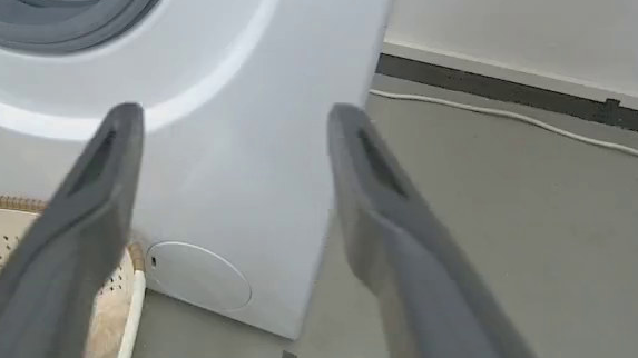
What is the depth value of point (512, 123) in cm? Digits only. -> 95.5
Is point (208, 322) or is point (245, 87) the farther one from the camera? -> point (208, 322)
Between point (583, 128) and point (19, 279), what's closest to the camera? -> point (19, 279)
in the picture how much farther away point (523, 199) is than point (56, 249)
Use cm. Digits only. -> 76.8
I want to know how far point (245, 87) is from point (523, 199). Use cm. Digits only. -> 58.7
